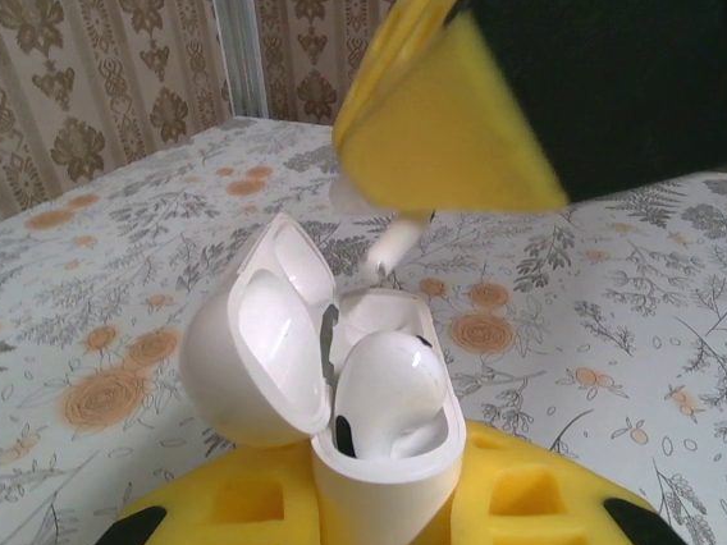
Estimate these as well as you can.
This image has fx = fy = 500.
distance from camera to the charging case at 382,468?
[A] 11.3 cm
[B] 6.1 cm
[B] 6.1 cm
Less than 70 cm from the camera: is that where point 407,280 is?
[A] No
[B] Yes
[B] Yes
Judging from the image, how far is the charging case at 382,468 from point 92,449?
[A] 14.4 cm
[B] 24.0 cm
[C] 5.2 cm
[D] 8.7 cm
[B] 24.0 cm
Depth reading at point 635,306?
[A] 21.4 cm
[B] 49.6 cm
[C] 32.6 cm
[C] 32.6 cm
Say whether point 22,108 is located less than 110 cm from the camera that shot this.
[A] Yes
[B] No
[A] Yes
For point 92,449 and point 239,225, whose distance to the camera is larger?
[A] point 239,225
[B] point 92,449
[A] point 239,225
Distance of point 195,284 from the lens?
[A] 18.4 cm
[B] 36.7 cm
[B] 36.7 cm
Please report the distance between the lens and point 323,49.
[A] 37.4 cm
[B] 69.8 cm
[B] 69.8 cm
